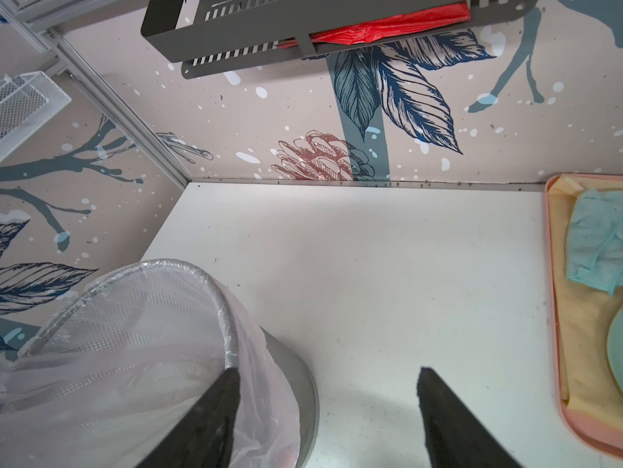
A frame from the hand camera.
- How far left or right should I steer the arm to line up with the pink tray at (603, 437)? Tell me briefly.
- 31.1 centimetres right.
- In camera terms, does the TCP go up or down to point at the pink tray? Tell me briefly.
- Direction: down.
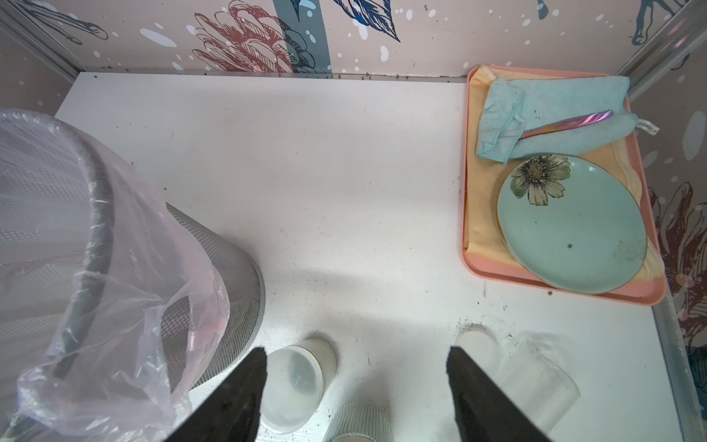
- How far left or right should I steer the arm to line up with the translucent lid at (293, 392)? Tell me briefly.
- 5.7 centimetres left.
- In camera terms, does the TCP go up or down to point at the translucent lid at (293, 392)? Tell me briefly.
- Direction: down.
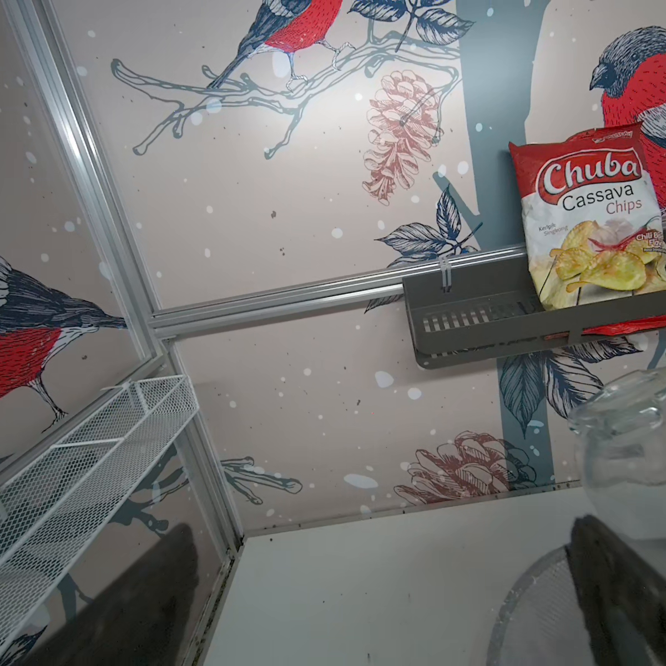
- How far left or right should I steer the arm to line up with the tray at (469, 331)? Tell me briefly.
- 11.3 centimetres right.
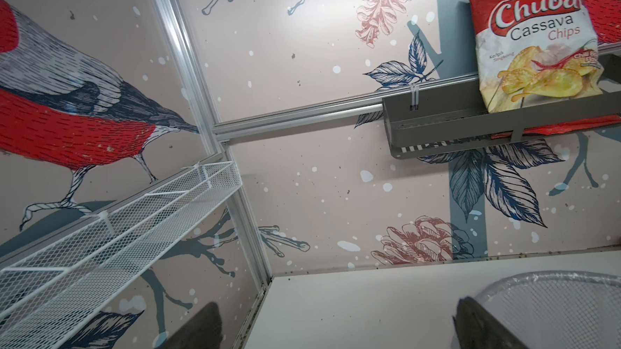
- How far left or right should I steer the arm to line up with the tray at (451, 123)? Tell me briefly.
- 18.7 centimetres right.
